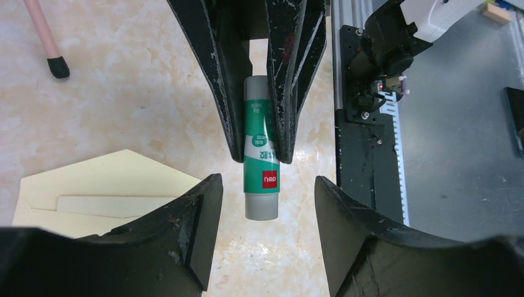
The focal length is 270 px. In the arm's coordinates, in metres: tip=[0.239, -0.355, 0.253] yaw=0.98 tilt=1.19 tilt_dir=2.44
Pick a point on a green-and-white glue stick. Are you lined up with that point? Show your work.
Green-and-white glue stick: at (261, 161)
Where the gripper would land if it went straight down: (266, 183)
Offset right in the image ≈ -0.007 m
Offset up in the image ≈ 0.007 m
Image right, in the arm's axes = (cos(yaw), sin(yaw)) = (cos(0.98), sin(0.98)) = (0.557, 0.830)
Image up, in the arm's axes = (-sin(yaw), cos(yaw)) = (-0.830, 0.557)
Move = offset right × image right + offset up × image up = -0.007 × (0.557, 0.830) + 0.007 × (-0.830, 0.557) = (-0.010, -0.002) m
Target = tip + move = (0.239, -0.355) + (-0.010, -0.002) = (0.229, -0.357) m
Distance to move = √((-0.010)² + (-0.002)²) = 0.010 m
Lined up (within 0.02 m)? 0.010 < 0.02, so yes
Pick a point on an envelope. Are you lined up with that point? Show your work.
Envelope: at (86, 197)
Where the gripper would land if it went straight down: (266, 183)
Offset right in the image ≈ -0.169 m
Offset up in the image ≈ 0.013 m, ignoring height (the point only appears below the landing spot because of the viewpoint)
Image right, in the arm's axes = (cos(yaw), sin(yaw)) = (cos(0.98), sin(0.98)) = (0.557, 0.830)
Image up, in the arm's axes = (-sin(yaw), cos(yaw)) = (-0.830, 0.557)
Move = offset right × image right + offset up × image up = -0.169 × (0.557, 0.830) + 0.013 × (-0.830, 0.557) = (-0.105, -0.133) m
Target = tip + move = (0.239, -0.355) + (-0.105, -0.133) = (0.134, -0.488) m
Distance to move = √((-0.105)² + (-0.133)²) = 0.169 m
Lined up (within 0.02 m)? 0.169 ≥ 0.02, so no
